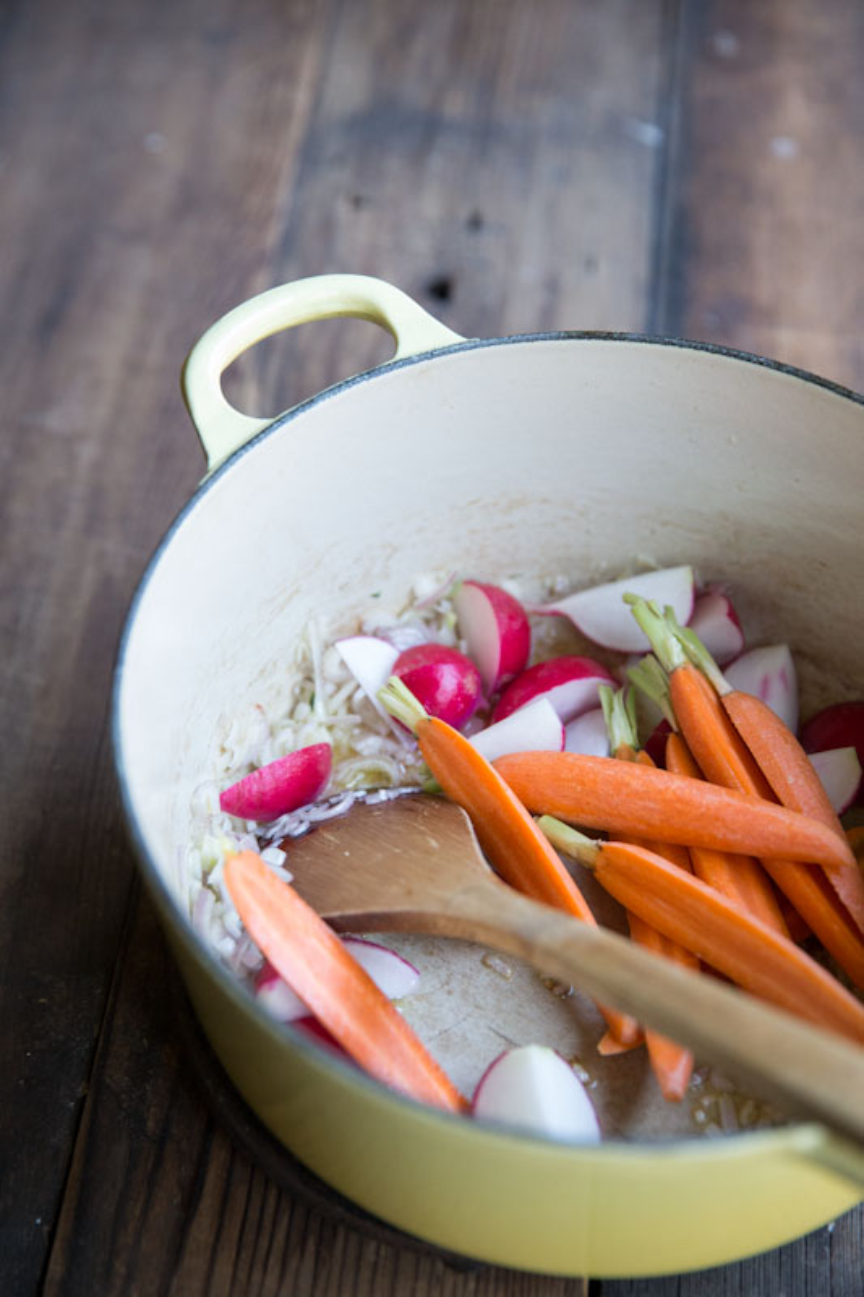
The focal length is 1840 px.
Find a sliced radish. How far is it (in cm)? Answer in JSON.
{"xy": [363, 954], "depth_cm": 55.0}
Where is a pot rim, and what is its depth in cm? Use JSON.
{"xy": [234, 984], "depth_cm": 43.6}
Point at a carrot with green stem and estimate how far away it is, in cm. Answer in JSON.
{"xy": [645, 934], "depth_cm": 54.6}
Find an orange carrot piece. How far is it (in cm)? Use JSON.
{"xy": [498, 822], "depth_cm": 55.5}
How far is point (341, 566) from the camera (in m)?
0.620
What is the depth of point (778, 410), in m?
0.572
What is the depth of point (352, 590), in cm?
63.1
